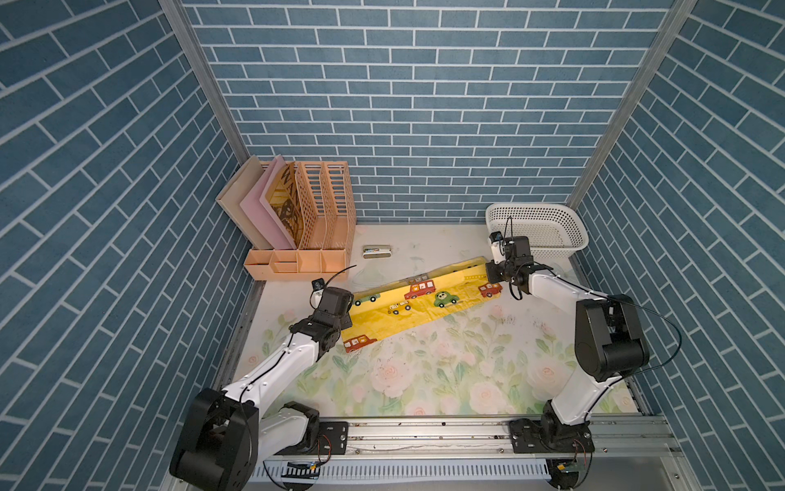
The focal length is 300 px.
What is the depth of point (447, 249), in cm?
115.3
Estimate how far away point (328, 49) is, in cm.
78.7
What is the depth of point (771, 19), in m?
0.556
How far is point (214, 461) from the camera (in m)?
0.406
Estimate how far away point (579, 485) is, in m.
0.688
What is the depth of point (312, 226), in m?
1.184
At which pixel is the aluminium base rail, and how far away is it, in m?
(595, 437), 0.766 m
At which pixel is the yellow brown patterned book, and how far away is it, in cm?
(285, 196), 102.3 cm
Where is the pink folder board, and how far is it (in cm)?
(252, 205), 90.5 cm
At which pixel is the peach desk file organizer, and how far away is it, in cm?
(321, 251), 102.3 cm
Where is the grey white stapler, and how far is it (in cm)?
(368, 251), 111.2 cm
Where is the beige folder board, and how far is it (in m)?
(232, 196), 0.902 m
